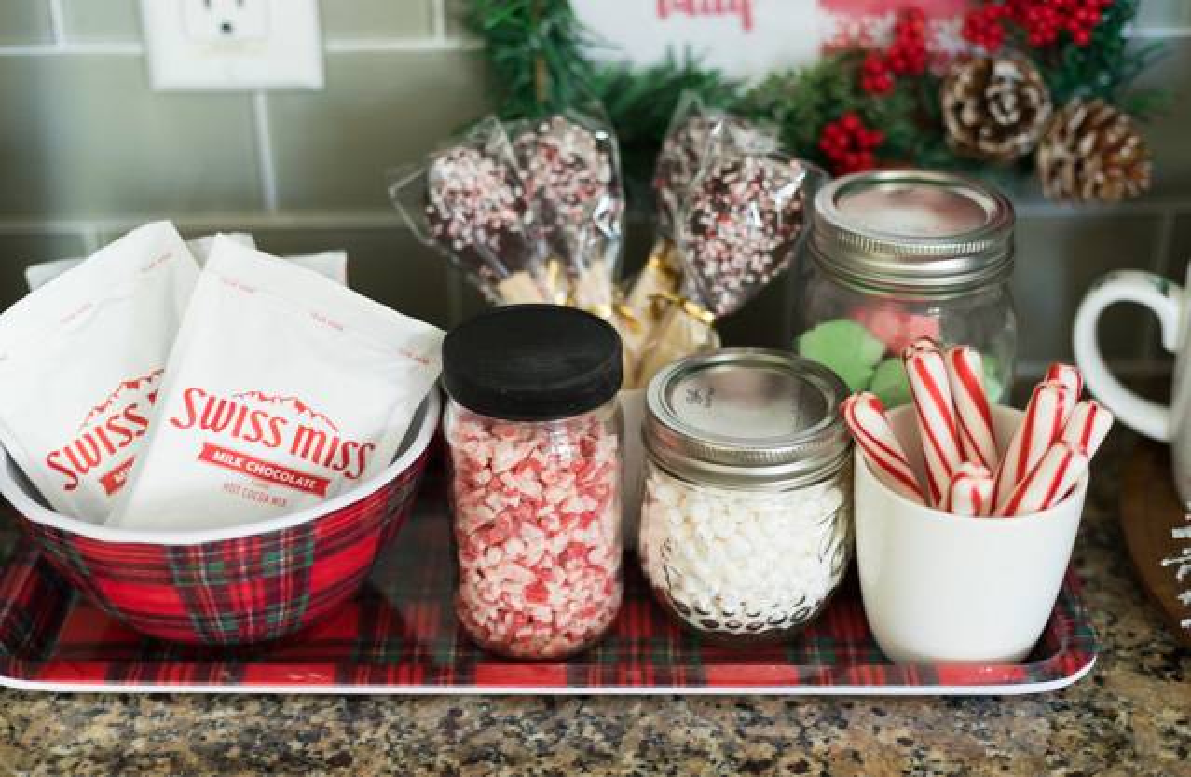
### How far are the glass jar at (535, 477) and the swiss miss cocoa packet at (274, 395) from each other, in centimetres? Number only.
9.7

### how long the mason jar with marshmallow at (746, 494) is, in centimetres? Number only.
10.1

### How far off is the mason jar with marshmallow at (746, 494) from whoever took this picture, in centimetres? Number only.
65.9

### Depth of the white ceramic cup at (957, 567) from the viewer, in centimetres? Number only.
64.9

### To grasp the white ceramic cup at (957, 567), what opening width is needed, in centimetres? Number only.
7.3

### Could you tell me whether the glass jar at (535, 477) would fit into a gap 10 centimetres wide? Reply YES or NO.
YES

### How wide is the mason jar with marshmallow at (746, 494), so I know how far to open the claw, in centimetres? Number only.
7.0

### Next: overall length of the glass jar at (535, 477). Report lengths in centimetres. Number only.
11.8

